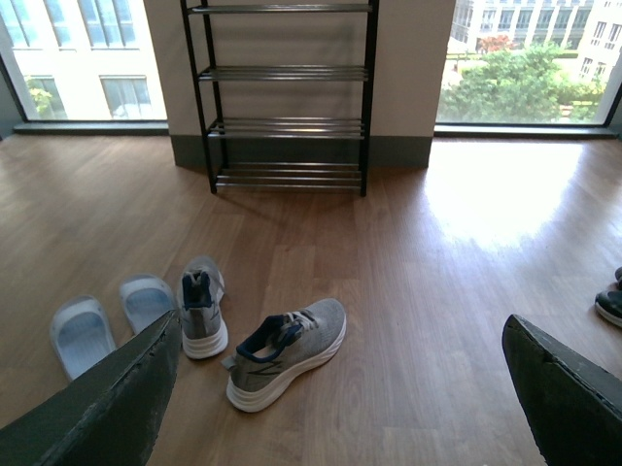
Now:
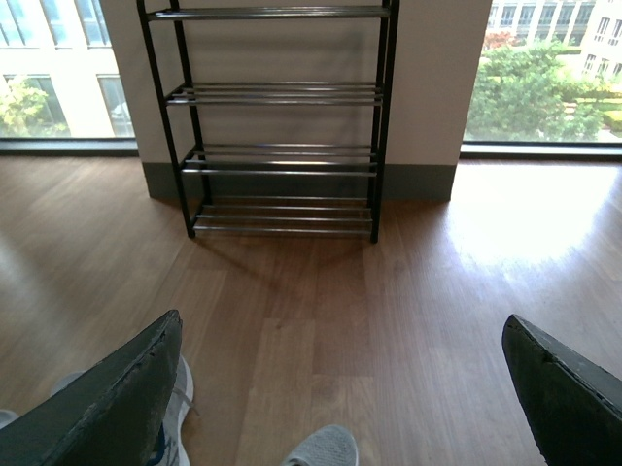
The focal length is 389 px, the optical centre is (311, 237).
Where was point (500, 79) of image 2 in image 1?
[496, 81]
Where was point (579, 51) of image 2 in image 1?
[576, 55]
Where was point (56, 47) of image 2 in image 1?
[60, 48]
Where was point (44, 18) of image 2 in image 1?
[48, 20]
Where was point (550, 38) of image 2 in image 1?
[547, 42]
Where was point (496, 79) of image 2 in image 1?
[493, 81]
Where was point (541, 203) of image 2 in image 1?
[538, 204]
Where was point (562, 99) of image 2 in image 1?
[558, 101]
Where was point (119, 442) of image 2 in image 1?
on the gripper
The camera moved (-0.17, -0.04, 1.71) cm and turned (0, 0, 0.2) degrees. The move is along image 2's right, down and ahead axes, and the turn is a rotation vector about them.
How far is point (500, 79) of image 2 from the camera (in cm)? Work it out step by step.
In image 1: (496, 81)
Lens distortion: small
With the camera's turn undone = (496, 81) rotated by (0, 0, -0.2) degrees = (495, 80)
Shift in x = 495 - 500 = -5 px, too small to triangulate
Estimated depth ≈ 140.5 cm
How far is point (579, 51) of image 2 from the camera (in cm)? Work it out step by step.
In image 1: (576, 55)
Lens distortion: small
With the camera's turn undone = (576, 55) rotated by (0, 0, -0.2) degrees = (575, 54)
Shift in x = 575 - 579 = -4 px, too small to triangulate
Estimated depth ≈ 133.6 cm
